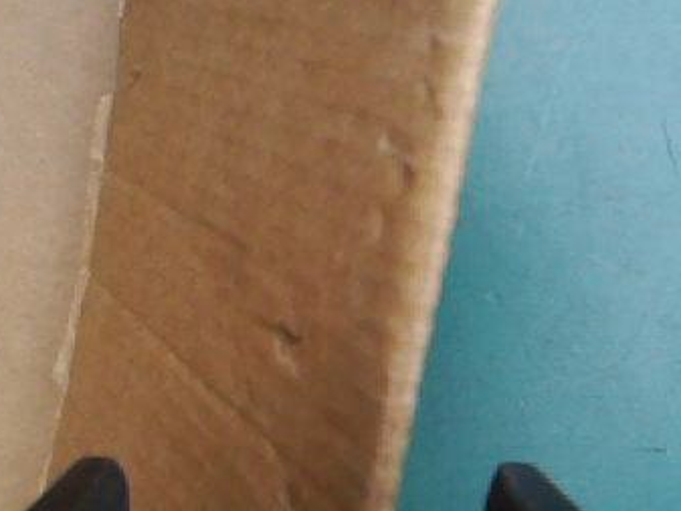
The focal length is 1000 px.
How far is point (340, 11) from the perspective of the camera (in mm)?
122

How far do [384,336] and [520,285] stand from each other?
4.23 inches

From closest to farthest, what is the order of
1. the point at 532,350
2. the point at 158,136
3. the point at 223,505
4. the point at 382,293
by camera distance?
the point at 382,293
the point at 223,505
the point at 158,136
the point at 532,350

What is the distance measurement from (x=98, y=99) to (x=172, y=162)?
0.154ft

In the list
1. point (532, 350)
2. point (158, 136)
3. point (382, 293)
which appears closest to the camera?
point (382, 293)

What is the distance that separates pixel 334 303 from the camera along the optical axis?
0.118 metres

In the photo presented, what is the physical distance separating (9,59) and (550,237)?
118 mm

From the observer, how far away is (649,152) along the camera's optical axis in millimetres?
207

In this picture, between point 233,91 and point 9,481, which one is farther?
point 9,481

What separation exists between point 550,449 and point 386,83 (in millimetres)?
128

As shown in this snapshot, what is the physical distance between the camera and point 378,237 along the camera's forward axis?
112 millimetres

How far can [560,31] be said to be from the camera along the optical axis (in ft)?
0.670

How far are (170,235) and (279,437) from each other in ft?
0.168

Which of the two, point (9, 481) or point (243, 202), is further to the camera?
point (9, 481)

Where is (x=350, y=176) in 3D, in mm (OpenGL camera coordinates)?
(1, 9, -117)

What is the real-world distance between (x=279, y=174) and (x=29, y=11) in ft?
0.327

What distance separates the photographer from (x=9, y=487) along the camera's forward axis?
0.218m

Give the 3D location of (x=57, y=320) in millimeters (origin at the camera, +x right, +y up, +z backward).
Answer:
(-61, -14, -213)

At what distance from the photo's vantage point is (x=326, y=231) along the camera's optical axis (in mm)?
121

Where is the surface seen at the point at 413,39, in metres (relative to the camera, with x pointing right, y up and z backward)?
(0.008, 0.023, -0.109)

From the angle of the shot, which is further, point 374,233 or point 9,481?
point 9,481

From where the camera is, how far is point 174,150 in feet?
0.547

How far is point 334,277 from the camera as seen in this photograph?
0.389ft
